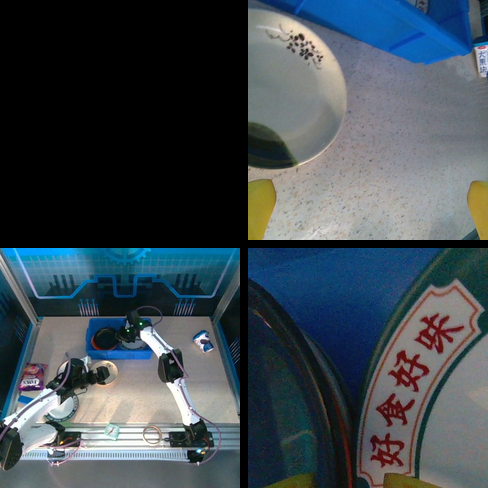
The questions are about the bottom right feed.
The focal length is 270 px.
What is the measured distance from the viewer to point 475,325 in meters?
0.09

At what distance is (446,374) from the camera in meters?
0.09

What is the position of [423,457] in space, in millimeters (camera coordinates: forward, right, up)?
(101, 21, -33)

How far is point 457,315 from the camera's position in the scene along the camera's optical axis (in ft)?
0.29

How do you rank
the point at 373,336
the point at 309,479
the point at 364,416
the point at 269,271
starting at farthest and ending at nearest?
the point at 269,271 > the point at 373,336 > the point at 364,416 > the point at 309,479

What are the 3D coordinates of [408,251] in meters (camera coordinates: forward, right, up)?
(0.119, 0.017, 0.049)

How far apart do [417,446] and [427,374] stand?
27 millimetres

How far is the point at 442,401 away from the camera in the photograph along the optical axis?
0.316 ft

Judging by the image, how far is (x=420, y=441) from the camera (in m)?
0.10

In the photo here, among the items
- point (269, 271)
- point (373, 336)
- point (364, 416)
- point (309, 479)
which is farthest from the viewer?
point (269, 271)

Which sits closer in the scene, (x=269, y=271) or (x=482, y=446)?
(x=482, y=446)

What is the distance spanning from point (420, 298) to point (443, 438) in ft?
0.16

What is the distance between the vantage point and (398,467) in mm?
101

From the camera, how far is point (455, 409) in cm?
9.5

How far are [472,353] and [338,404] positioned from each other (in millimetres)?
50

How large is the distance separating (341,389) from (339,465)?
0.03 metres

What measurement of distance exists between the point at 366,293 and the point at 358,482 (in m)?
0.09

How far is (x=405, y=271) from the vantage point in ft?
0.39

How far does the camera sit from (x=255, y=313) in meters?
0.10

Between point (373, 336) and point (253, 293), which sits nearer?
point (253, 293)

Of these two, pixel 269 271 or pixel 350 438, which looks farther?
pixel 269 271

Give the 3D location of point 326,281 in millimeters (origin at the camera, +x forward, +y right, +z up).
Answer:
(143, -22, 45)

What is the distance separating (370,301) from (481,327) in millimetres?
57
